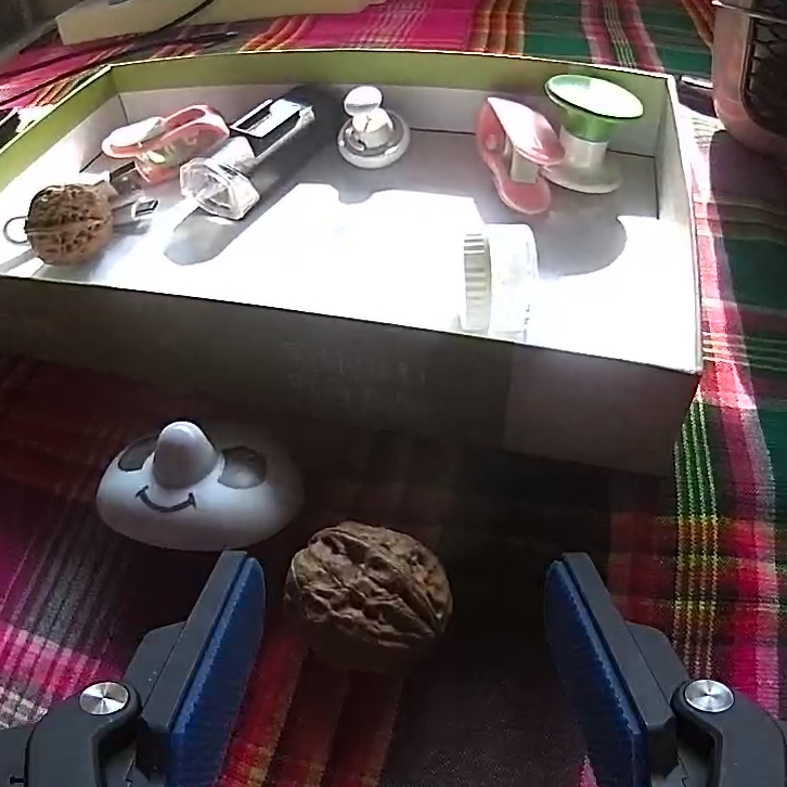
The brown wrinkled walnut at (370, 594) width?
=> 29 millimetres.
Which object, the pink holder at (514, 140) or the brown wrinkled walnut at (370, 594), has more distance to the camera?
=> The pink holder.
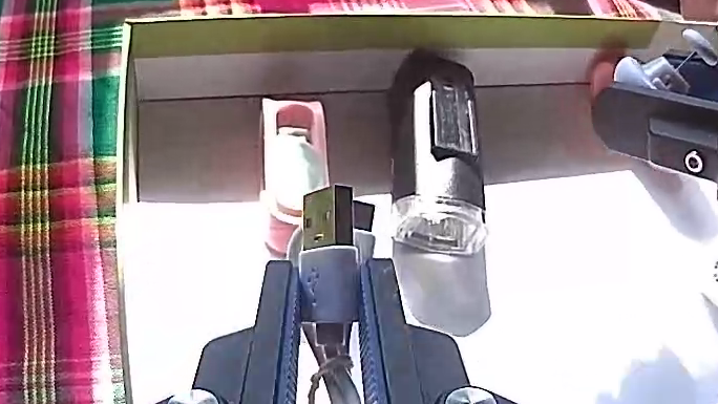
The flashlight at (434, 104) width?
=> 26 millimetres.
